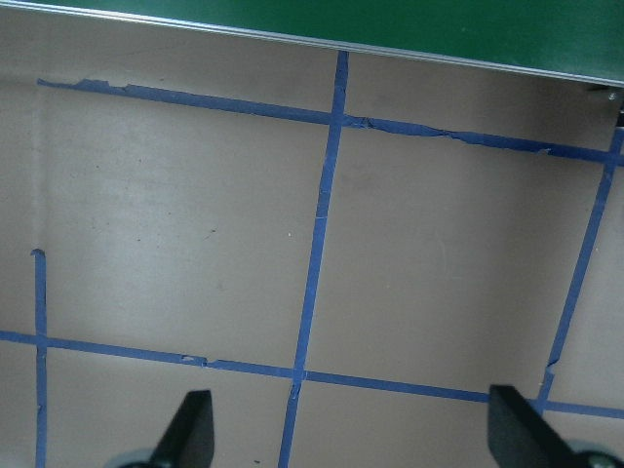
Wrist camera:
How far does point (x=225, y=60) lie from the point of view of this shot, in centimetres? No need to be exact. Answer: 37 cm or so.
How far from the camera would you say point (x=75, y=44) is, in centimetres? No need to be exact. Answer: About 37 cm from the camera.
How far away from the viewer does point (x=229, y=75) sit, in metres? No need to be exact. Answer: The depth is 0.37 m.
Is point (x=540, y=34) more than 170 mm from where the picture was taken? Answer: Yep
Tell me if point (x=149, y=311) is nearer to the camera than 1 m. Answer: Yep
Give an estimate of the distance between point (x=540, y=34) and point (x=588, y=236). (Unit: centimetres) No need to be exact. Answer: It's about 19 cm.
